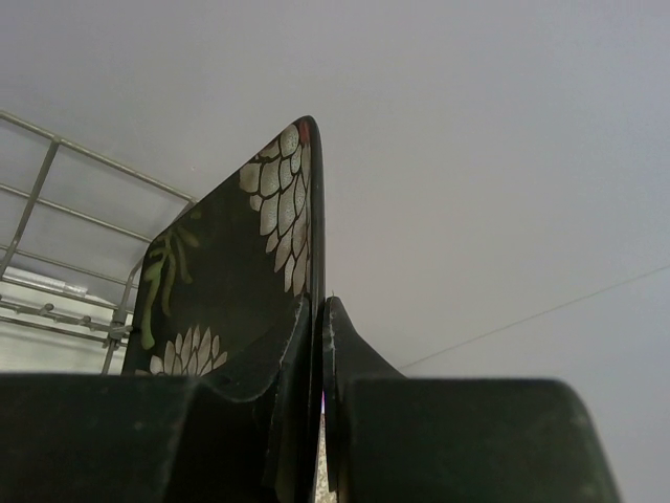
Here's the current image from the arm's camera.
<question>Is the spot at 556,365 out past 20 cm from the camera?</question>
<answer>Yes</answer>
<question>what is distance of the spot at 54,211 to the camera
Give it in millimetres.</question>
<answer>291 mm</answer>
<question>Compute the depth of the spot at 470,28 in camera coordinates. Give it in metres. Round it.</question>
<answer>0.20 m</answer>
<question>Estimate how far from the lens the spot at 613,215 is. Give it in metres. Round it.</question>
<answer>0.33 m</answer>
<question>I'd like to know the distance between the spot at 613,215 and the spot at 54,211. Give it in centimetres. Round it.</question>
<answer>43 cm</answer>
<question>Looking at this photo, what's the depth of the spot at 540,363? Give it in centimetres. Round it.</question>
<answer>45 cm</answer>
